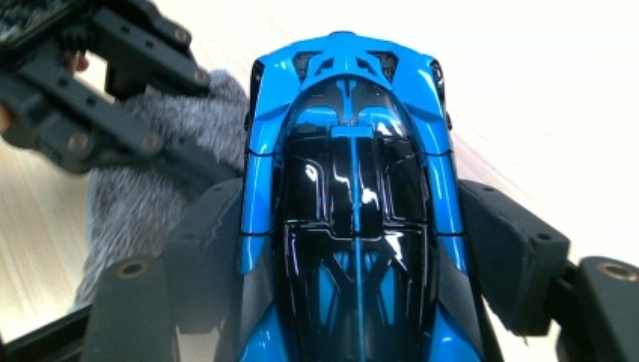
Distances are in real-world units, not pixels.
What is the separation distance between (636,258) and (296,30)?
278 mm

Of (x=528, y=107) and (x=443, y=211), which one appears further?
(x=528, y=107)

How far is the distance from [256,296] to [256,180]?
0.03 meters

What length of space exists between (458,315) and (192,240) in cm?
5.8

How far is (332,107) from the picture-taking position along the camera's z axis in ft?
0.29

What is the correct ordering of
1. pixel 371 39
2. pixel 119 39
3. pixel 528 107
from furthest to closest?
pixel 528 107, pixel 119 39, pixel 371 39

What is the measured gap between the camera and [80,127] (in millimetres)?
114

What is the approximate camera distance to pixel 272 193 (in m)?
0.08

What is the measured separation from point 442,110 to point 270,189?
0.05 metres

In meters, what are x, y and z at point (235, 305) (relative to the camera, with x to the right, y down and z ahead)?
(-0.018, 0.028, 0.072)

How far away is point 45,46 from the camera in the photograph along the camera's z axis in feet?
0.39

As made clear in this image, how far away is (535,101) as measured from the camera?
0.23 metres

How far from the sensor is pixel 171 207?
0.454 ft

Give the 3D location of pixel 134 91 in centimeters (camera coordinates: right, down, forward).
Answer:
(-8.8, -4.3, 15.6)

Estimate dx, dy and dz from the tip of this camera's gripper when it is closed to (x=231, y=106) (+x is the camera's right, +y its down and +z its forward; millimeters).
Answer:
(-50, -41, 41)

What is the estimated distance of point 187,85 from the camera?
14.8 centimetres

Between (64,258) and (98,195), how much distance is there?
9.4 centimetres

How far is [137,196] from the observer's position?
13.5cm

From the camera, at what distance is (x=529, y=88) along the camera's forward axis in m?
0.24

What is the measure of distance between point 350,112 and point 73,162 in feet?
0.32

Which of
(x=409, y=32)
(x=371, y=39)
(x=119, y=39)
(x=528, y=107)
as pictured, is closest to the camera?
(x=371, y=39)

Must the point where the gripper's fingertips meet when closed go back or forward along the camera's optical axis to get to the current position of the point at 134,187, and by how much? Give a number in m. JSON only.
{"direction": "forward", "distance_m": 0.022}

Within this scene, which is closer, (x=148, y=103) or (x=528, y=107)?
(x=148, y=103)

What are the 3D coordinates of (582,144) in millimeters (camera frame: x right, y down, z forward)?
(177, -24, 218)

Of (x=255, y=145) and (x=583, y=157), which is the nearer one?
(x=255, y=145)

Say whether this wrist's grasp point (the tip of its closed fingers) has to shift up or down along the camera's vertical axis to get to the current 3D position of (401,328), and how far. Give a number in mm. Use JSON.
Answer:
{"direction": "down", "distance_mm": 25}

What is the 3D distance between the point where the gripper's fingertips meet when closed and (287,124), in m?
0.04
